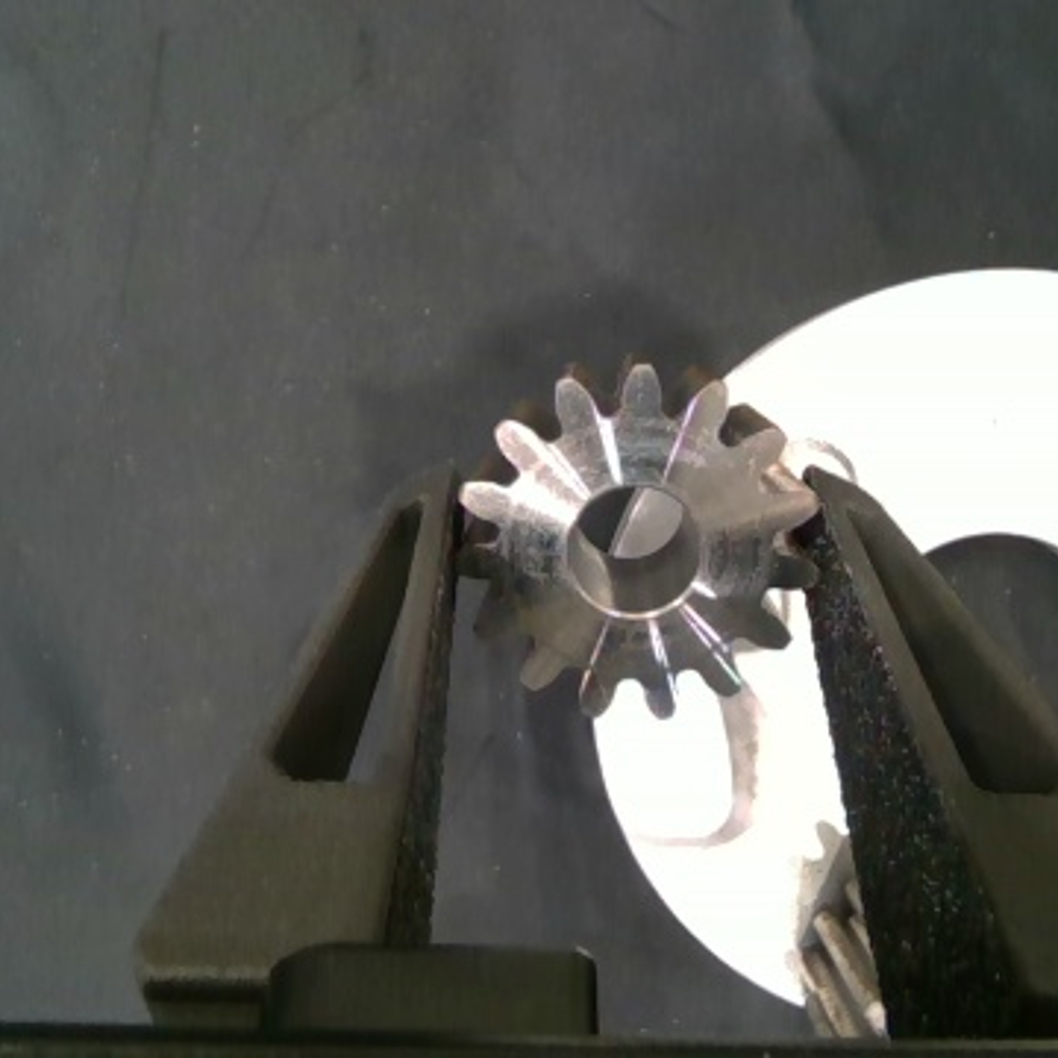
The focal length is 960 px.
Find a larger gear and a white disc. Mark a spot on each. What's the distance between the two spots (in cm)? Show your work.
Larger gear: at (653, 471), depth ≈ 11.0 cm
White disc: at (1038, 409), depth ≈ 16.2 cm
Difference across the image ≈ 7.3 cm
Depth difference = 16.2 - 11.0 = 5.2 cm
Straight-line distance = sqrt(difference across the image^2 + depth difference^2) = sqrt(7.3^2 + 5.2^2) = 9.0 cm
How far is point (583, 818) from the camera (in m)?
0.177
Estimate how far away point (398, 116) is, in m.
0.156
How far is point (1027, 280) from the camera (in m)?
0.159
